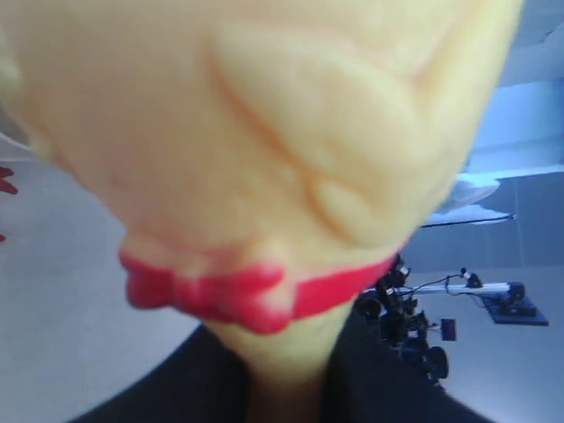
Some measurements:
Point 359,372 and point 462,277: distance, in m? Roughly is fine.
1.86 m
Point 545,108 and point 327,238: distance, in m? Roughly is fine.
5.84 m
Point 282,355 and point 527,202: distance, in m? Roughly is fine.
5.73 m
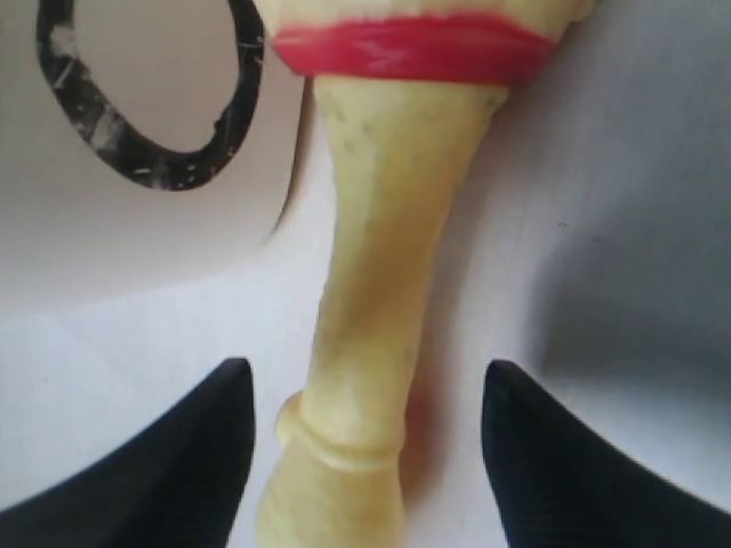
Point 430,252 and point 539,93: distance, in m? Roughly is fine.
0.05 m
Point 643,275 and point 446,191: distance, in m? Roughly is fine.
0.05 m
Point 231,75 and point 448,450: distance, in m? Roughly is fine.
0.11 m
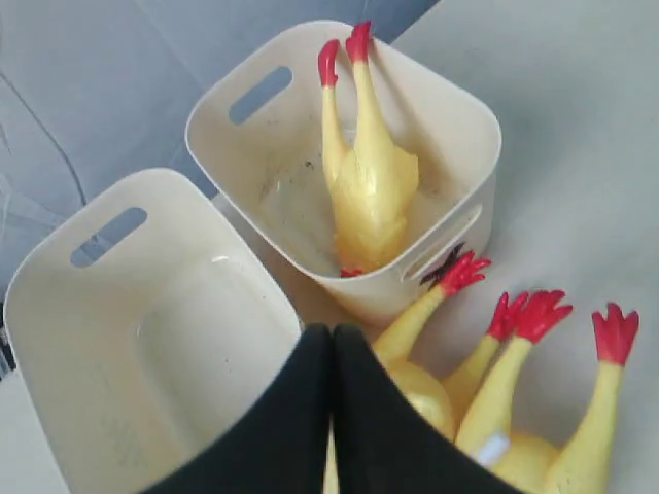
Point 316,286 and point 584,242: distance, in m? Roughly is fine.
0.24 m
Point 637,455 and point 47,349: distance, in m? Roughly is fine.
0.44 m
Point 466,24 and point 553,397: distance, in m? Roughly is fine.
0.43 m
